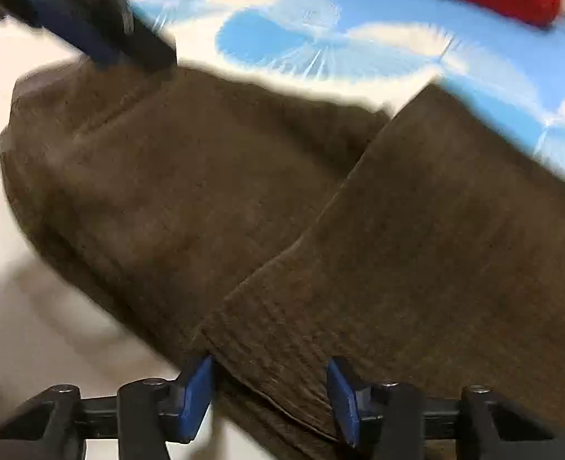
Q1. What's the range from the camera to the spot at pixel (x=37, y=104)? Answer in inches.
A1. 12.4

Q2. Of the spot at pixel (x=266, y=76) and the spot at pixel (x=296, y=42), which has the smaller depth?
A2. spot at pixel (x=266, y=76)

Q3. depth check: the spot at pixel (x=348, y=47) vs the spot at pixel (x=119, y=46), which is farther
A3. spot at pixel (x=348, y=47)

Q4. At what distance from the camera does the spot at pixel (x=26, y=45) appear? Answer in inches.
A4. 22.5

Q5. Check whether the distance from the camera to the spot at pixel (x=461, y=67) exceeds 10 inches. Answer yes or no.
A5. Yes.

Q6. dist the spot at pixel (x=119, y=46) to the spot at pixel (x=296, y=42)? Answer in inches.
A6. 16.5

